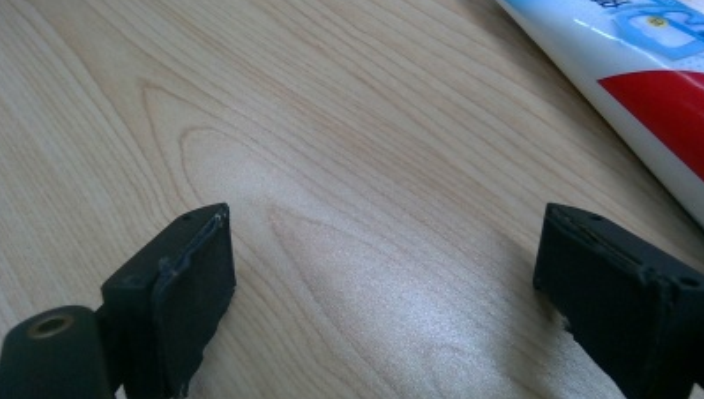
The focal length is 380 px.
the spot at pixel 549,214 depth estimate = 8.3 centimetres
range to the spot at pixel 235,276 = 10.3 centimetres
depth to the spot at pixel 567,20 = 12.4 centimetres
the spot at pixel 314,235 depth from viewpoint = 10.9 centimetres
